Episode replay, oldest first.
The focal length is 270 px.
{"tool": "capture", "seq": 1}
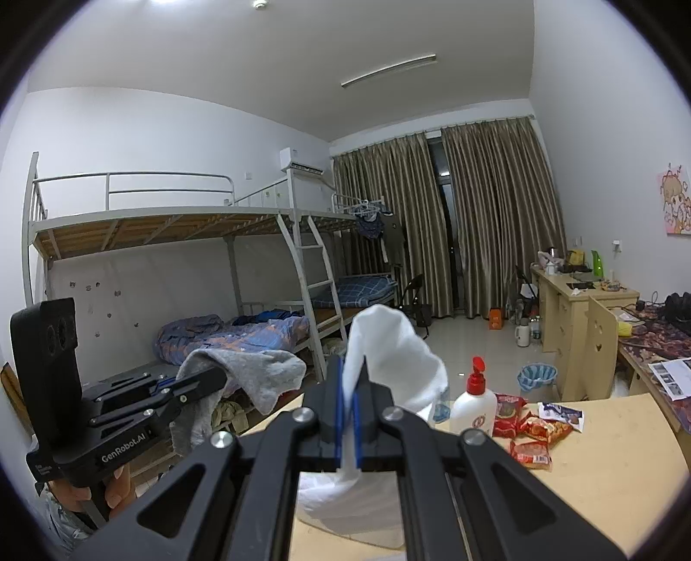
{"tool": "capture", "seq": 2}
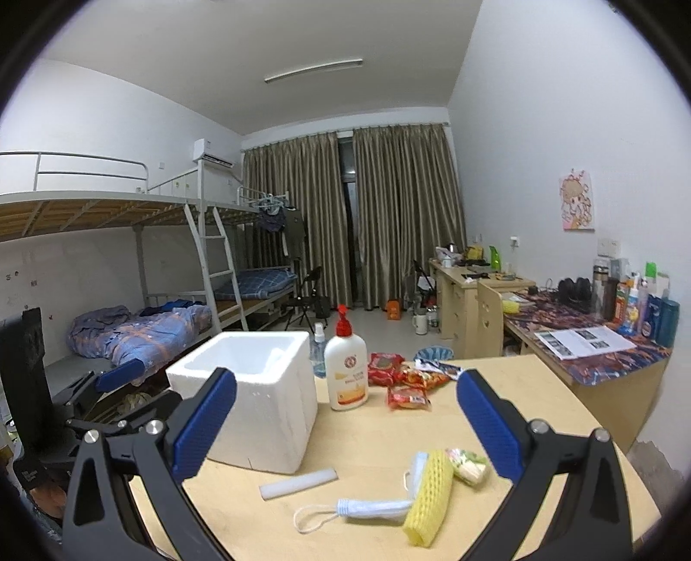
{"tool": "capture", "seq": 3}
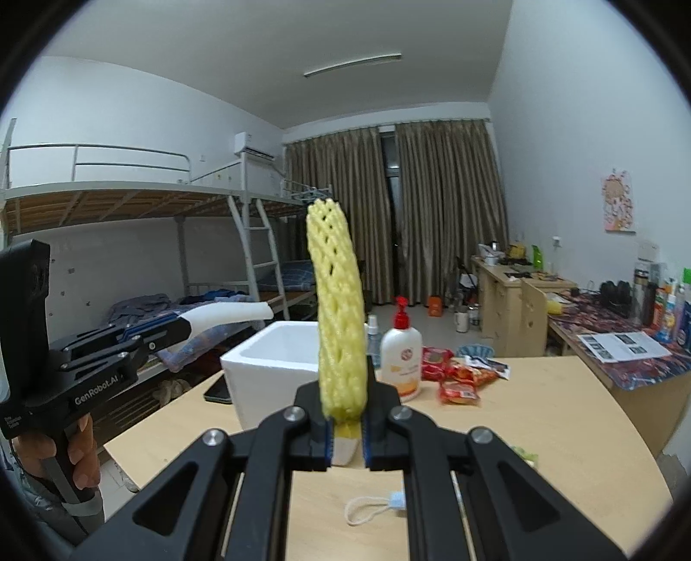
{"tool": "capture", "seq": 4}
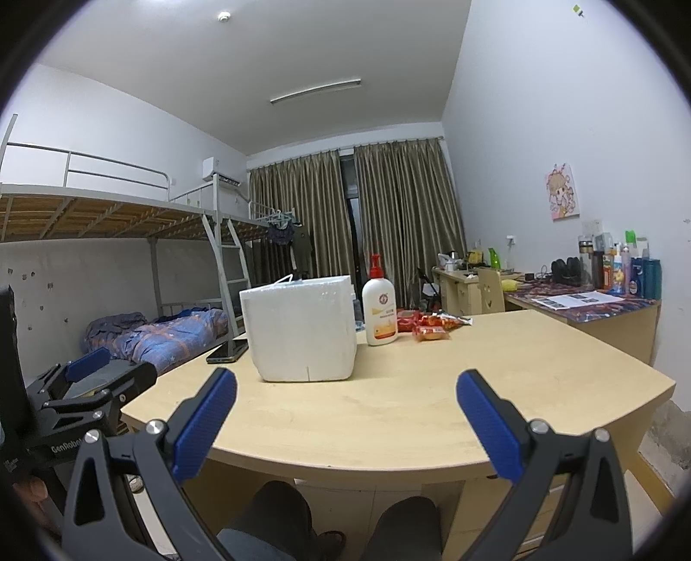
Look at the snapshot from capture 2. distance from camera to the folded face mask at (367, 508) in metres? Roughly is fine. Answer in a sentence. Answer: Measured from the camera, the folded face mask at (367, 508) is 0.2 meters away.
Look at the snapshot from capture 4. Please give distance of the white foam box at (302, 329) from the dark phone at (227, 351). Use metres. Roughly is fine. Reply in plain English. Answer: Straight-line distance, the white foam box at (302, 329) to the dark phone at (227, 351): 0.3 meters.
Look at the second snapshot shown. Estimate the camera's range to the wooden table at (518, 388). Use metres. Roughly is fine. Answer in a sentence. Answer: From where the picture was taken, the wooden table at (518, 388) is about 0.4 meters away.
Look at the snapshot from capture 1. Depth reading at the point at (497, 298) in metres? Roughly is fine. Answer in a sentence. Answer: The point at (497, 298) lies at roughly 3.0 meters from the camera.
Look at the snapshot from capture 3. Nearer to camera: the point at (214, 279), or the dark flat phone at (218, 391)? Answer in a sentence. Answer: From the camera's viewpoint, the closer of the point at (214, 279) and the dark flat phone at (218, 391) is the dark flat phone at (218, 391).
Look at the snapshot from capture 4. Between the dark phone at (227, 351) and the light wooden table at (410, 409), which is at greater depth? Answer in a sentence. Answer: Of the dark phone at (227, 351) and the light wooden table at (410, 409), the more remote from the camera is the dark phone.
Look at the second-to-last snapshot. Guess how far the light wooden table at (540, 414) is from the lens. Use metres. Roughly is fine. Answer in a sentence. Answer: Looking through the camera, the light wooden table at (540, 414) is about 0.3 meters away.
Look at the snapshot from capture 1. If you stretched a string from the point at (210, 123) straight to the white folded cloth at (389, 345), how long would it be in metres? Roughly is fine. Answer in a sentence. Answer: The 3D distance between the point at (210, 123) and the white folded cloth at (389, 345) comes to 3.1 meters.
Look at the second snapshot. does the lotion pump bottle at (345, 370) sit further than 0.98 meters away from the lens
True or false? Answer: false
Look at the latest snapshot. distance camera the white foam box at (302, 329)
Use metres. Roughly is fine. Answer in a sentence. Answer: The picture puts the white foam box at (302, 329) at a depth of 0.4 meters.
